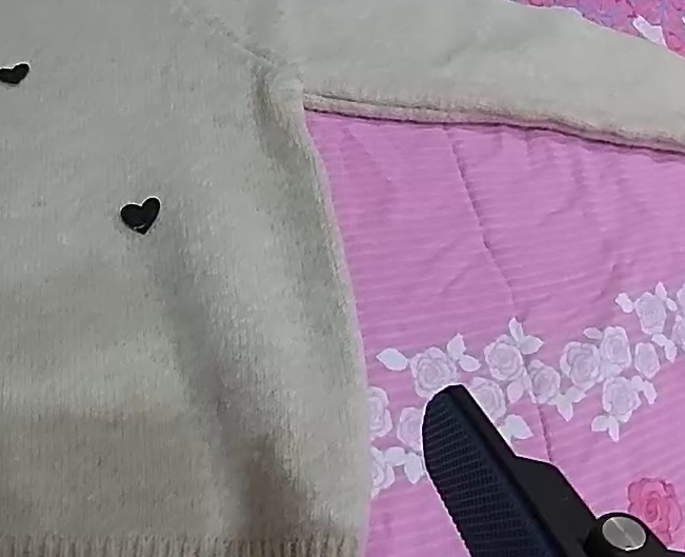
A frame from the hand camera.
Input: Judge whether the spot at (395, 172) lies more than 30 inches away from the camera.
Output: no
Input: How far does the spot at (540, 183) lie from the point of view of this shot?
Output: approx. 0.400 meters
